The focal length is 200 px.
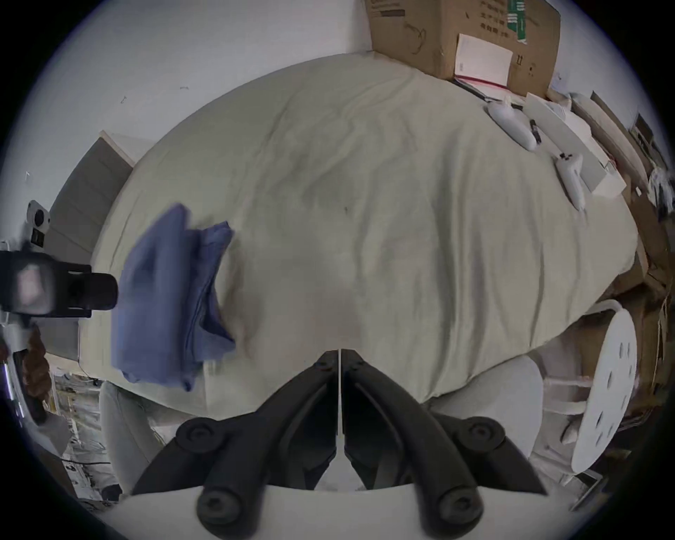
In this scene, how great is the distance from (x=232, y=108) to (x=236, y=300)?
61.2cm

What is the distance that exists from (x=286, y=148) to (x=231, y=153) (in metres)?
0.127

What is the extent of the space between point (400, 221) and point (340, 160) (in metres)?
0.114

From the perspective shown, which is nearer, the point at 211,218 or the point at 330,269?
the point at 330,269

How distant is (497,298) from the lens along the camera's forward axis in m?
0.135

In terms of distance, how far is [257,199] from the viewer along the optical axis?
223mm

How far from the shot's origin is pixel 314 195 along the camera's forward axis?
208 mm

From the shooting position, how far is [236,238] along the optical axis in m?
0.207

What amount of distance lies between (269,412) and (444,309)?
142 millimetres

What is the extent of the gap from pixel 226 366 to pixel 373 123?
36.4 centimetres

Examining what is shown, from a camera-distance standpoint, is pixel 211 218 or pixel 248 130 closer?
pixel 211 218

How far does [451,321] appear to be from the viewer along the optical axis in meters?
0.139

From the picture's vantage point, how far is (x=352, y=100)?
28.8 centimetres

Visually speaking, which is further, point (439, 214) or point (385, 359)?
point (439, 214)

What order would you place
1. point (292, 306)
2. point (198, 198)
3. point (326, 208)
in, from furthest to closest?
1. point (198, 198)
2. point (326, 208)
3. point (292, 306)

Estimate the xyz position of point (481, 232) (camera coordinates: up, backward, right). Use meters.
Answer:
(0.037, -0.158, 0.138)

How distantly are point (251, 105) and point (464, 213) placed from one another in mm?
573

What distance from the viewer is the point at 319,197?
0.206 meters

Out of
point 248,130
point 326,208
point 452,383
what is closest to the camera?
point 452,383

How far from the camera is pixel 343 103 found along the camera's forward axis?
0.937 feet

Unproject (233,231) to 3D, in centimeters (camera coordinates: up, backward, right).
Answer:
(4.5, -21.0, -12.0)

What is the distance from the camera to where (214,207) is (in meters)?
0.238

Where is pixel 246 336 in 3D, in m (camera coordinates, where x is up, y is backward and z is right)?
(-0.062, -0.168, -0.085)
